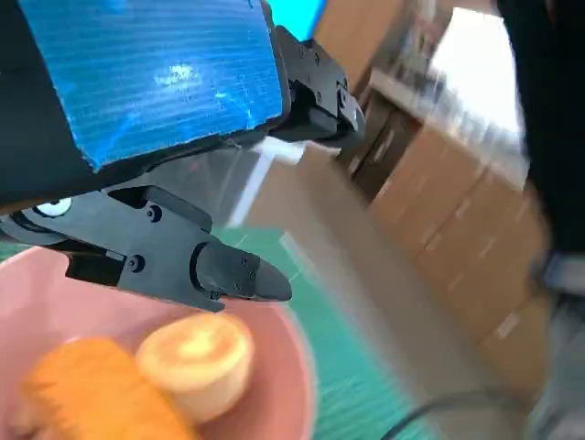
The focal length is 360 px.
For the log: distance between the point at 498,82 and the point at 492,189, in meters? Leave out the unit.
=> 0.80
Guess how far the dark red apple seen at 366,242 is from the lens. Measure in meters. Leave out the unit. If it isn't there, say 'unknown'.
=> unknown
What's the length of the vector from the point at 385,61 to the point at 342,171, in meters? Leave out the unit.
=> 1.01
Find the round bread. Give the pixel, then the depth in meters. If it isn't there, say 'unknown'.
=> 196,360, 0.24 meters
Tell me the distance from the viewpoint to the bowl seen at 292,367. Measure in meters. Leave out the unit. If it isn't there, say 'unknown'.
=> 0.24
